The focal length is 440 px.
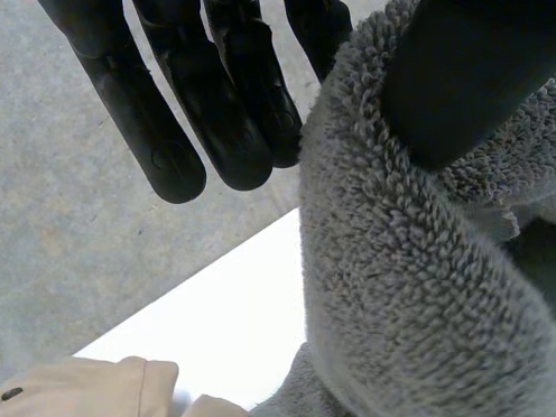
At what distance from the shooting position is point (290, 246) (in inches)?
23.71

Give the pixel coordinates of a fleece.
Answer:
(407, 292)

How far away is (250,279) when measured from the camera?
0.572m

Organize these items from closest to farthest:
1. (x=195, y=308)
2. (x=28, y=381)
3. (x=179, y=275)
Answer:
(x=28, y=381) → (x=195, y=308) → (x=179, y=275)

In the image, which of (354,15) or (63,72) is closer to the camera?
(63,72)

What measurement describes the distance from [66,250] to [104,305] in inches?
3.82

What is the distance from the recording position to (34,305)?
618 mm

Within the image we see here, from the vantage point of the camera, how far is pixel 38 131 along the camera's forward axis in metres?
0.588

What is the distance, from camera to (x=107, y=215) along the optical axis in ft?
2.082

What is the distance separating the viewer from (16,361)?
2.035 feet

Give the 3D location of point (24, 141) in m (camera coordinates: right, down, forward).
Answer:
(-0.333, -0.088, 0.585)

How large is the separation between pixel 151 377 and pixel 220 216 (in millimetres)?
374

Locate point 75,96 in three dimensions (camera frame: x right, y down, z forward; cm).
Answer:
(-27.3, -15.1, 59.8)

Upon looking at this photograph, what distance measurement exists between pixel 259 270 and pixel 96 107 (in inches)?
12.47

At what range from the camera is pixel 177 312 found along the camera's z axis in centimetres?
59.2

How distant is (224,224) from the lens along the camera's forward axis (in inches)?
27.56

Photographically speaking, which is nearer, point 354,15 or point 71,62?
point 71,62

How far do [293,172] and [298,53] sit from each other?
0.193 meters
